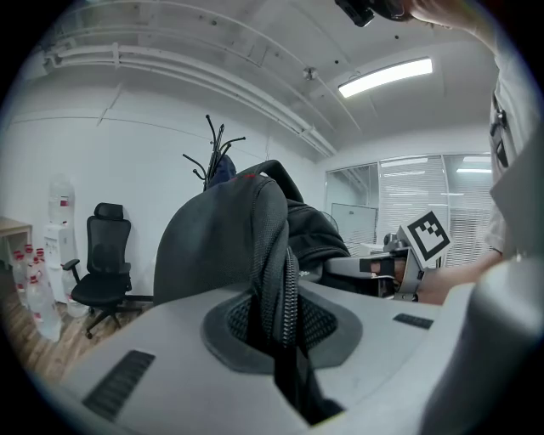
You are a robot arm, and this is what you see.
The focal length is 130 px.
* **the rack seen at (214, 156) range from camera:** 25.7 inches.
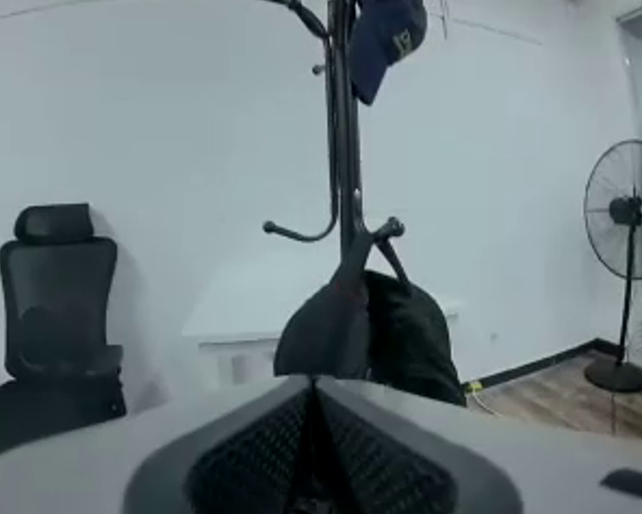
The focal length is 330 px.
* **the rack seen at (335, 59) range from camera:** 18.1 inches.
